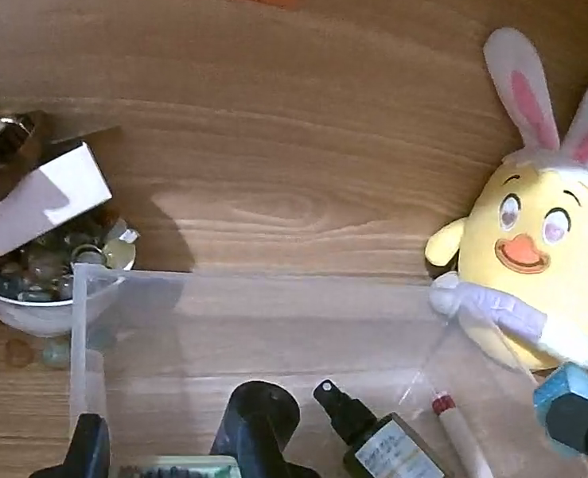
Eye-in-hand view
Is it more than 9 in from the camera to the spot at pixel [223, 386]?
Options: No | Yes
Answer:
Yes
Tell me if the spot at pixel [330, 17] is beyond 20 in from the camera.
Options: No | Yes
Answer:
No
If you measured straight from the spot at pixel [330, 17] to the spot at pixel [75, 454] with a ruler, what would you get?
Options: 12 in | 6 in
Answer:
12 in
distance from the spot at pixel [234, 406] to the spot at pixel [223, 386]?
Options: 5 in | 10 in
Answer:
5 in
